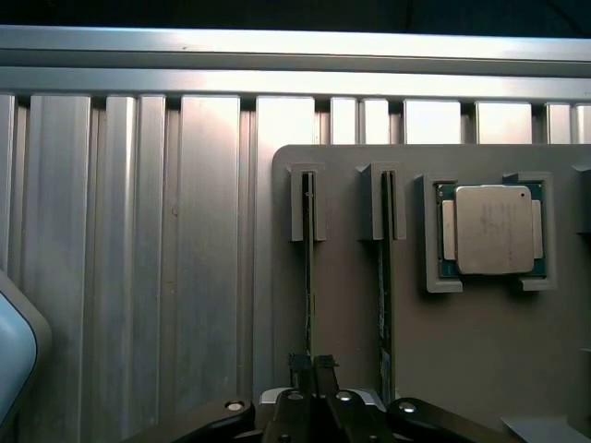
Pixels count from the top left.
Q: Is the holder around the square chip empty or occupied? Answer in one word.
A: Occupied
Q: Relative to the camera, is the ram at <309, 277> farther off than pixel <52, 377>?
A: Nope
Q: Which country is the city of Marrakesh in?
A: Marrakesh is in Morocco.
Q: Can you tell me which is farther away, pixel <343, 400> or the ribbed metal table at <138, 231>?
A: ribbed metal table at <138, 231>
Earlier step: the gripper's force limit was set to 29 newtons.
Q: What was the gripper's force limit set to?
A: 29 newtons
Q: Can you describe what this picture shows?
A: A robot gripper is positioned over a grey fixture holding computer parts, which sits on a ribbed metal surface.
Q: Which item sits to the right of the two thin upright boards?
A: The square silver processor chip
